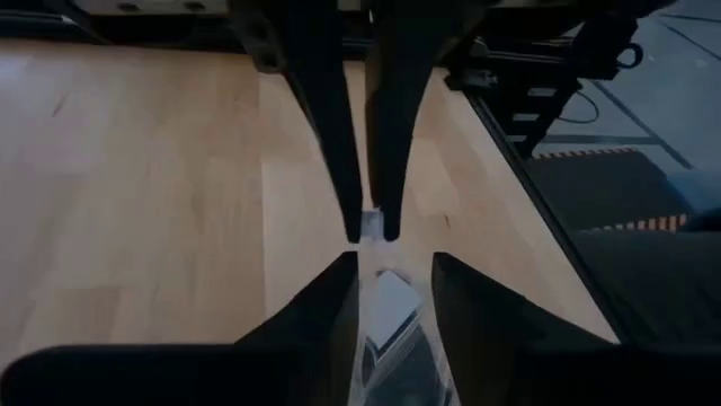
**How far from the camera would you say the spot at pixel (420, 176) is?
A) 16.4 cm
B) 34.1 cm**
B

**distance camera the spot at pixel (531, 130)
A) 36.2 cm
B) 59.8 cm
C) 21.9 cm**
B

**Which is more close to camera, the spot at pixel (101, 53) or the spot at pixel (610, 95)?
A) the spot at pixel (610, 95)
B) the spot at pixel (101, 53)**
B

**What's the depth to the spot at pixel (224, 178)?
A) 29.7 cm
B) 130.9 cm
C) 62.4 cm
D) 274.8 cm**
A

